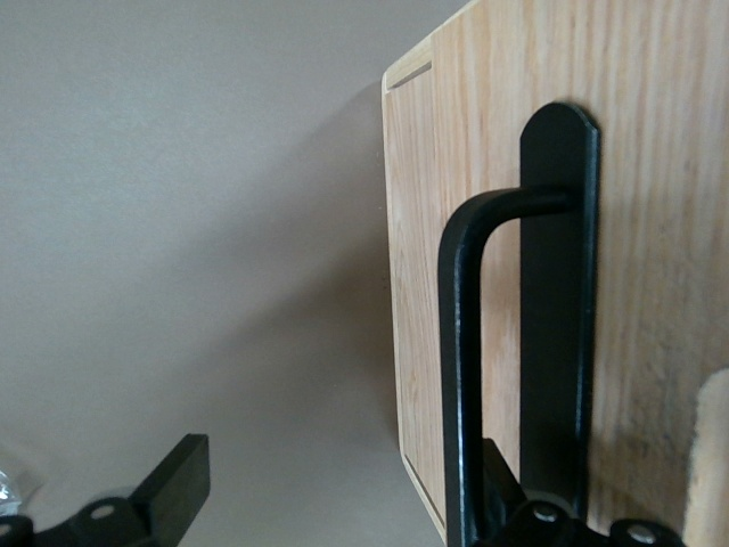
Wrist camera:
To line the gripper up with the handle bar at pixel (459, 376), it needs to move 4cm right.
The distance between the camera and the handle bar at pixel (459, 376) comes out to 11cm.
